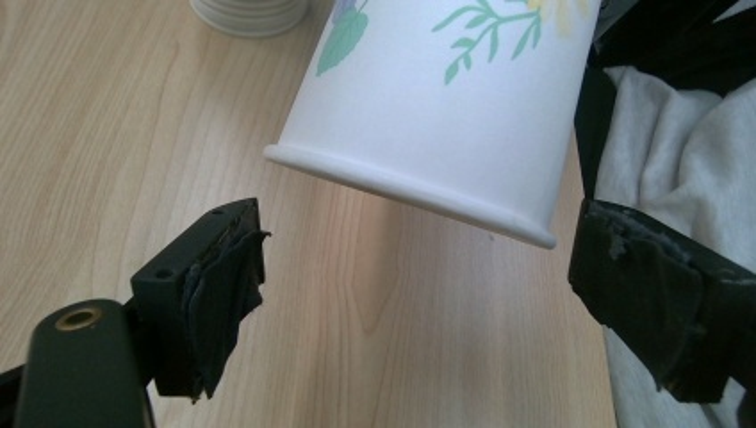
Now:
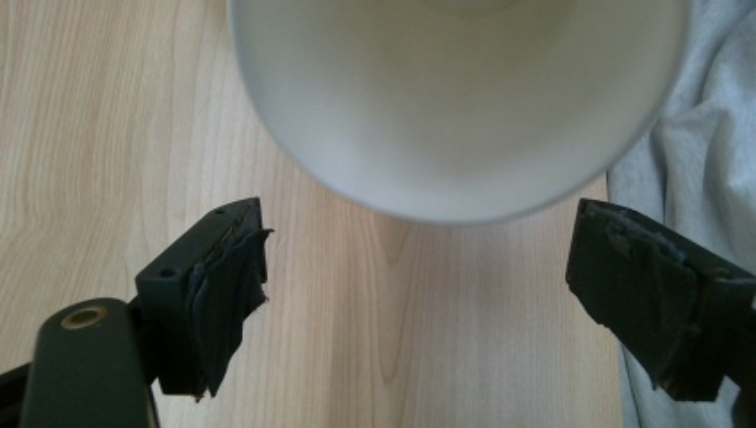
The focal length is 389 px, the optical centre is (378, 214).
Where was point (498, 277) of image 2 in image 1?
[482, 356]
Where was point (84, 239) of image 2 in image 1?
[18, 284]
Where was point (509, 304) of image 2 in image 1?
[494, 388]
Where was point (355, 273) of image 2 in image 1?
[325, 343]
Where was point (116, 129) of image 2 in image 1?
[85, 169]
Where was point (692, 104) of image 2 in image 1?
[670, 188]
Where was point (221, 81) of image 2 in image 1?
[205, 131]
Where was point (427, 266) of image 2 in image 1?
[404, 339]
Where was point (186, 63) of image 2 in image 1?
[172, 112]
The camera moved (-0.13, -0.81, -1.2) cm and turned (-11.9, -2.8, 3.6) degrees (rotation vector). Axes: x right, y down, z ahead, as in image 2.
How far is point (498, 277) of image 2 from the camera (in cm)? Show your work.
Same point in image 1: (482, 356)
Lens distortion: small
Corrected for the turn = (482, 356) rotated by (11.9, 2.8, -3.6) degrees = (503, 264)
Disparity in y = 264 - 277 = -13 px
Pixels from centre = 264 - 214 = 50 px
Depth = (focal length * move down - pixels from centre * move ahead) / disparity = (389 * (-0.81) - 50 * (-1.2)) / (-13) = (-315.09 - (-60)) / (-13) = -255.09 / (-13) = 19.6 cm
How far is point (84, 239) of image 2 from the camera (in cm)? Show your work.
Same point in image 1: (18, 284)
Lens distortion: small
Corrected for the turn = (18, 284) rotated by (11.9, 2.8, -3.6) degrees = (61, 222)
Disparity in x = 61 - 84 = -23 px
Pixels from centre = 61 - 378 = -317 px
Depth = (focal length * move right - pixels from centre * move ahead) / disparity = (389 * (-0.13) - (-317) * (-1.2)) / (-23) = (-50.57 - 380.4) / (-23) = -430.97 / (-23) = 18.7 cm
